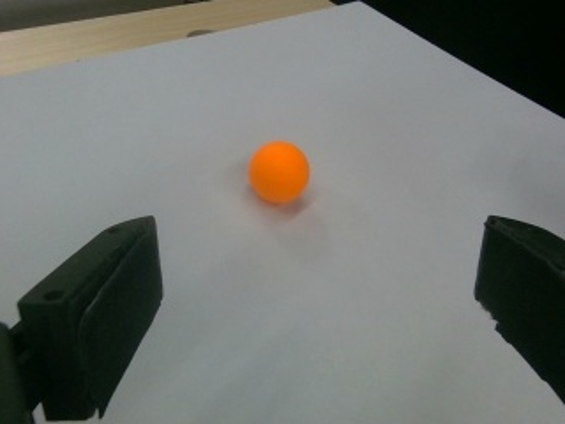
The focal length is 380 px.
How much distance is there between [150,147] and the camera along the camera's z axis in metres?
0.271

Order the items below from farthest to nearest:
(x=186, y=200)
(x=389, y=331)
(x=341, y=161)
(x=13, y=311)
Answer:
1. (x=341, y=161)
2. (x=186, y=200)
3. (x=389, y=331)
4. (x=13, y=311)

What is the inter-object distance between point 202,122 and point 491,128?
29.2 cm

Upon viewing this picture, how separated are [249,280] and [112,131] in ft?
0.494

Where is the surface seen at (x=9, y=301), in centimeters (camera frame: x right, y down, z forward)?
(-13.2, 4.3, 18.4)

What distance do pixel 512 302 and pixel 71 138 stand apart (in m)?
0.273

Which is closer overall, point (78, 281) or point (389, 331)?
point (78, 281)

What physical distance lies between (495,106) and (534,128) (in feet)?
0.149

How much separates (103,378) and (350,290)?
6.98 inches

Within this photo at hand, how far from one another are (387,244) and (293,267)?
7.1 centimetres

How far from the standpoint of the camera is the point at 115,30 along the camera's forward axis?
0.396 metres

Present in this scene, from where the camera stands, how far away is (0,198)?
0.717 ft

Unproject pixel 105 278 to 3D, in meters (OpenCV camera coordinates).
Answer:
(-0.031, 0.012, 0.067)

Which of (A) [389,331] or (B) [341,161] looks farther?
(B) [341,161]

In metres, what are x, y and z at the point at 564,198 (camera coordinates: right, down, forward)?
(0.250, -0.012, 0.338)

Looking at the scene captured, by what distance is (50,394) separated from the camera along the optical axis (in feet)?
0.213

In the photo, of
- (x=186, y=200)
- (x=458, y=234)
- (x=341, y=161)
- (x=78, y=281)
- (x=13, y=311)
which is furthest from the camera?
(x=341, y=161)

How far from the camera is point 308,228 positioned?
0.254 meters

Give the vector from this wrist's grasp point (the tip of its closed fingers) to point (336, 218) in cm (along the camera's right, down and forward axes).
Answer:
(2.8, -0.3, 15.2)

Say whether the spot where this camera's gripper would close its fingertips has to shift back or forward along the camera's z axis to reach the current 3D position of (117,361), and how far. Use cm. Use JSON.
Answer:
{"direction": "back", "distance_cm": 3.9}

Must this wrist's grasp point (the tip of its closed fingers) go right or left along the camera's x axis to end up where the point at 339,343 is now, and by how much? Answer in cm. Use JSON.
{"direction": "right", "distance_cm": 2.2}

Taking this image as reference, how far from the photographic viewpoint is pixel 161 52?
350 millimetres

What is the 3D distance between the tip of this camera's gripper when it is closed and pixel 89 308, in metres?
0.065

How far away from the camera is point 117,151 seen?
26.1 cm

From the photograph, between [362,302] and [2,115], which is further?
[2,115]

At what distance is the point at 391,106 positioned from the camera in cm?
37.5

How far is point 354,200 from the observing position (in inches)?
11.03
